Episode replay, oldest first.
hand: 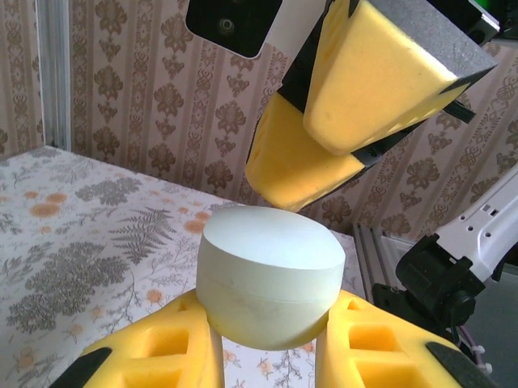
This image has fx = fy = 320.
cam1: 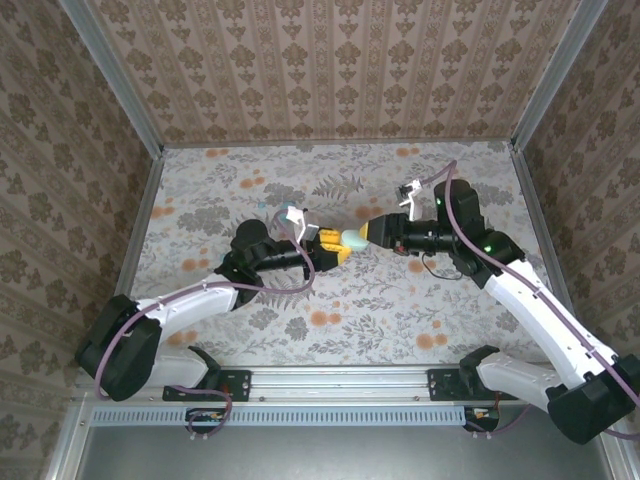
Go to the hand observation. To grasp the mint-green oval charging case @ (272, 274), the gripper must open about 3.5 cm.
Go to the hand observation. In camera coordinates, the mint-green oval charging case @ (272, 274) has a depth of 6.7 cm.
